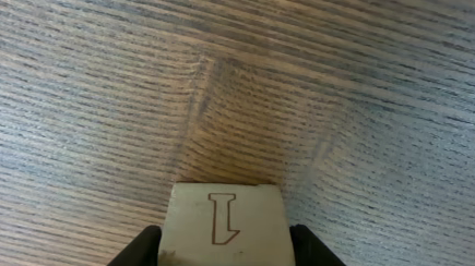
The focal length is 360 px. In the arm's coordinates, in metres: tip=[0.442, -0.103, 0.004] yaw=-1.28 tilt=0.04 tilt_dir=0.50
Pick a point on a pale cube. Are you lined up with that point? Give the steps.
Pale cube: at (227, 238)
Spot straight below the gripper: (226, 243)
Offset right in the image ≈ 0.001 m
Offset up in the image ≈ 0.009 m
Image right, in the arm's axes = (cos(yaw), sin(yaw)) = (cos(-1.28), sin(-1.28)) = (0.287, -0.958)
Image up, in the arm's axes = (-sin(yaw), cos(yaw)) = (0.958, 0.287)
Move = offset right × image right + offset up × image up = 0.001 × (0.287, -0.958) + 0.009 × (0.958, 0.287) = (0.009, 0.002) m
Target = tip + move = (0.442, -0.103) + (0.009, 0.002) = (0.451, -0.101) m
Distance to move = √(0.009² + 0.002²) = 0.009 m
Lined up (within 0.02 m)? 0.009 < 0.02, so yes
